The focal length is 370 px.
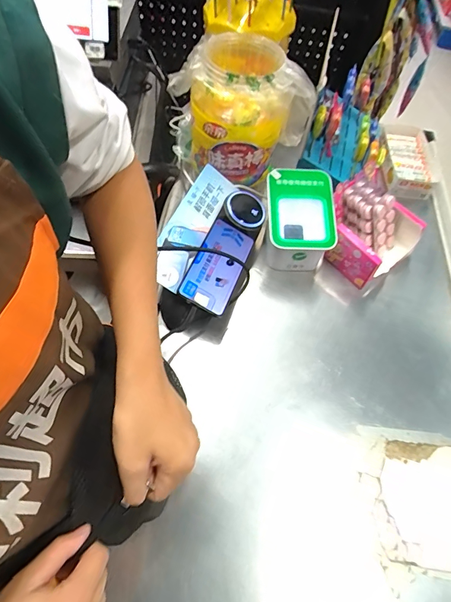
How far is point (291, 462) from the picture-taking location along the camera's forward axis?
47.0cm

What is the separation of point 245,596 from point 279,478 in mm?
124

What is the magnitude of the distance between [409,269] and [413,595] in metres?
0.456

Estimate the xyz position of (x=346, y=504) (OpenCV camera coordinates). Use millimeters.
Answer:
(149, 249, 451)

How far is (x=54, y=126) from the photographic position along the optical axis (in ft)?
0.768

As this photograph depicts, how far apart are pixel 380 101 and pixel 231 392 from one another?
0.763m

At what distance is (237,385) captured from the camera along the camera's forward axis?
1.703 ft

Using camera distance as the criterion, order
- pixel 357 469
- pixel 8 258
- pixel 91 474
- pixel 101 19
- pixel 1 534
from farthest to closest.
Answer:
pixel 101 19, pixel 357 469, pixel 91 474, pixel 1 534, pixel 8 258

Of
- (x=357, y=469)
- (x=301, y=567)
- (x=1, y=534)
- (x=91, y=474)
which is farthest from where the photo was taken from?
(x=357, y=469)

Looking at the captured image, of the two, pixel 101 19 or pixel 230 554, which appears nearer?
pixel 230 554

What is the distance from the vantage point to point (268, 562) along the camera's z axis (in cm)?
41.4

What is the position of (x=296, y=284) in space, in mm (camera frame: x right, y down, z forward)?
(120, -29, 620)

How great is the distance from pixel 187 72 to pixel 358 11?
1.587 feet

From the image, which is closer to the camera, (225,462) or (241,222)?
(225,462)

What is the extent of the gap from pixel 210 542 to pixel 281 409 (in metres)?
0.178

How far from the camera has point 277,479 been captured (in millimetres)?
458

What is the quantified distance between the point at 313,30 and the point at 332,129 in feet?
1.350

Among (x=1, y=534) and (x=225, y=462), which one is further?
(x=225, y=462)

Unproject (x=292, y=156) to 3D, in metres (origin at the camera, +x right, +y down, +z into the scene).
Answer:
(0.145, -0.311, 0.791)

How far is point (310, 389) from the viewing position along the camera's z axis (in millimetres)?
522

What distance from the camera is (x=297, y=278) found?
2.035 feet

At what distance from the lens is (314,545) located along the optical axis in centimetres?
42.7

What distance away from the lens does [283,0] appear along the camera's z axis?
610 millimetres
